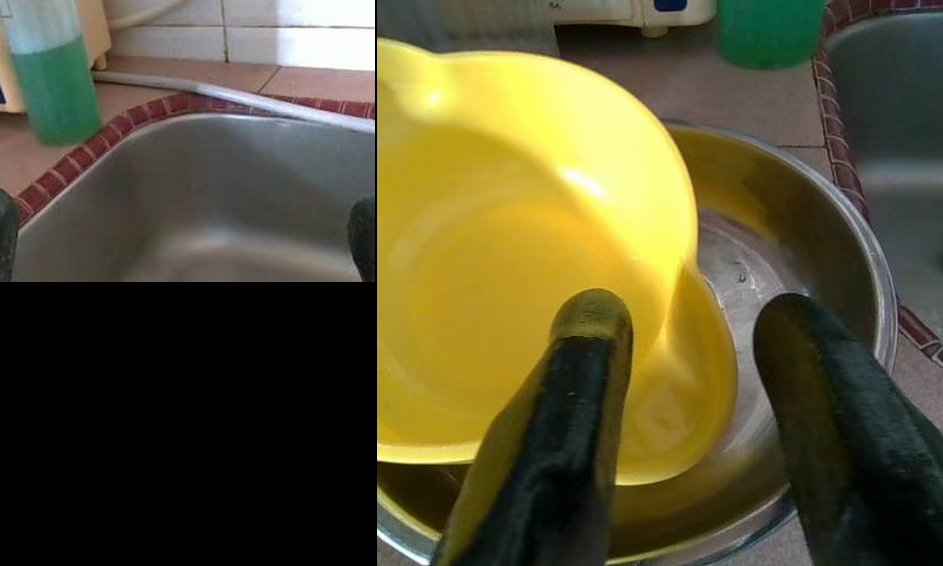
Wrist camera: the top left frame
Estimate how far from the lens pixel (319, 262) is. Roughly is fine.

The depth is 46 centimetres.

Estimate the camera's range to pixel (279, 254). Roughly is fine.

Estimated at 47 centimetres.

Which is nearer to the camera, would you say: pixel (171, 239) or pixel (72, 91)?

Pixel (72, 91) is closest.

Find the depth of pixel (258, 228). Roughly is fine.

It's roughly 48 centimetres from the lens.

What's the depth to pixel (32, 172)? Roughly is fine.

About 39 centimetres from the camera.

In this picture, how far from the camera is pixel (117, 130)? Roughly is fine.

44 centimetres or so.

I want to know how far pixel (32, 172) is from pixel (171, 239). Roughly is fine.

That's roughly 16 centimetres.

